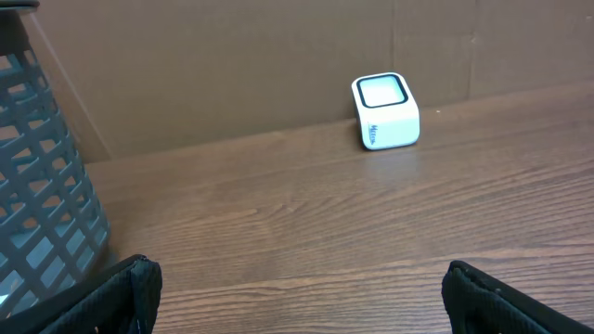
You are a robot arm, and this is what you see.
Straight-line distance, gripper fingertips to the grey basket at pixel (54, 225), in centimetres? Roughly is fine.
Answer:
28
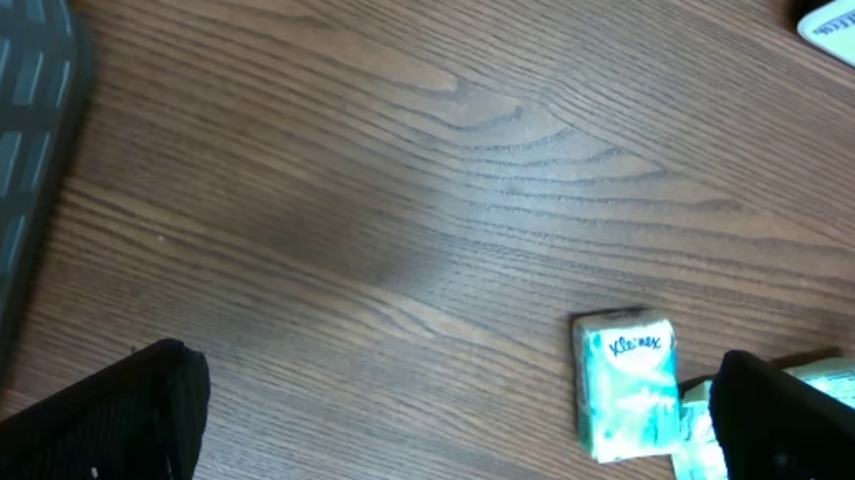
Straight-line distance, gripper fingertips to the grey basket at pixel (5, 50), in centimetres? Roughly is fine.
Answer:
19
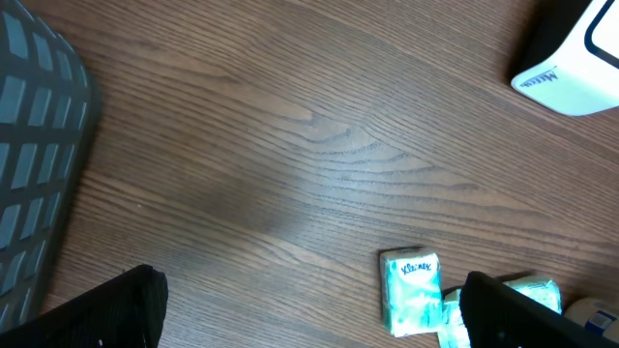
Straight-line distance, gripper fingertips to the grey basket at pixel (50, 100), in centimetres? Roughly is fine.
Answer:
19
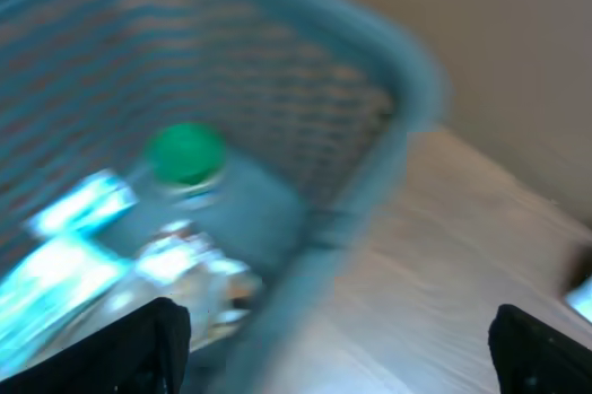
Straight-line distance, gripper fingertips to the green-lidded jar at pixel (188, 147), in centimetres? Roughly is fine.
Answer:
33
